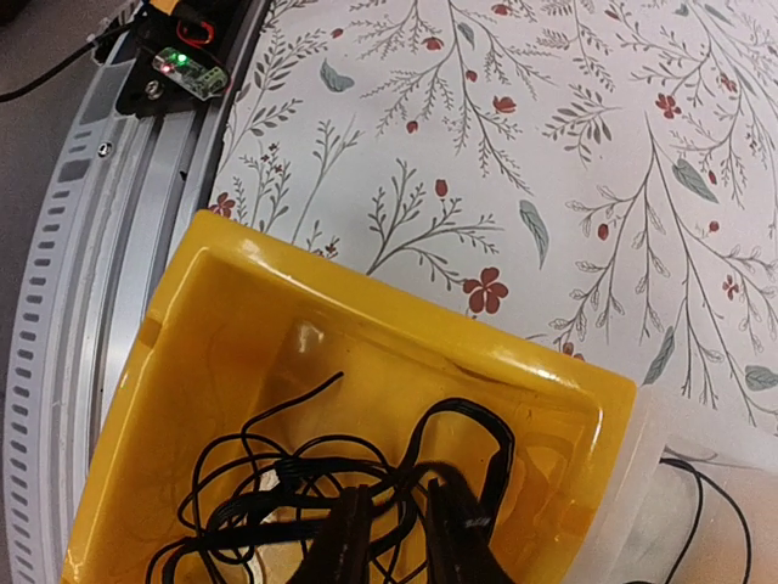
- the yellow plastic bin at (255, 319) distance along gripper axis: 2.0 inches.
- side offset from the jaws to the yellow plastic bin: Left: 1.8 inches.
